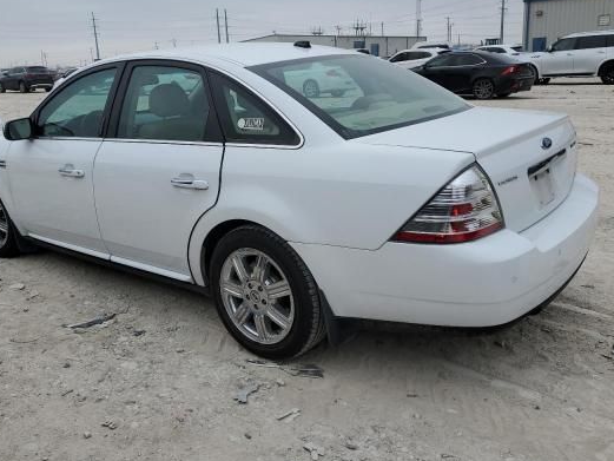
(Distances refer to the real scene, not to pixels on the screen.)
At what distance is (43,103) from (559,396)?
12.3ft

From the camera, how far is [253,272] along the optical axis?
3292 mm

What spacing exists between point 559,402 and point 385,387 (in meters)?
0.78

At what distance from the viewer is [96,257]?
13.9 feet

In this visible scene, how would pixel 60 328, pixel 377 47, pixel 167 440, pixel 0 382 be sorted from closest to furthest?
pixel 167 440 < pixel 0 382 < pixel 60 328 < pixel 377 47

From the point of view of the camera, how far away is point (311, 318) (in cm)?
311

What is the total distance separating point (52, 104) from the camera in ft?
14.7

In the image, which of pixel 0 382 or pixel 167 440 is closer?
pixel 167 440

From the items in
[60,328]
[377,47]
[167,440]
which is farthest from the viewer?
[377,47]

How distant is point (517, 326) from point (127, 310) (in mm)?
2370

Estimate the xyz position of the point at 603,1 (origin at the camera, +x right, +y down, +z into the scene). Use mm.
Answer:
(15610, -12031, 34615)

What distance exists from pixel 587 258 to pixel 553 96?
47.3 ft

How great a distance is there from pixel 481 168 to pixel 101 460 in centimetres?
197

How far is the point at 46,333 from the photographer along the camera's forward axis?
12.7 feet

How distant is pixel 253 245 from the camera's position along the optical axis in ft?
10.5

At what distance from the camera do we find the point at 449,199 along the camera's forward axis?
2642 mm

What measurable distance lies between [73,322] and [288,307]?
1.54 meters

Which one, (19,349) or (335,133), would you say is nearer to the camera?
(335,133)

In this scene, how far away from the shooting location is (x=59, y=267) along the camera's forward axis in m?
5.01

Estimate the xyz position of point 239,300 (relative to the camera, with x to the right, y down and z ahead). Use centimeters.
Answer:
(-36, 37, 347)

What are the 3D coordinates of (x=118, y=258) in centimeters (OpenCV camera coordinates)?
(-118, 18, 406)

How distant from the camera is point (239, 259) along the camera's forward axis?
3.32 meters
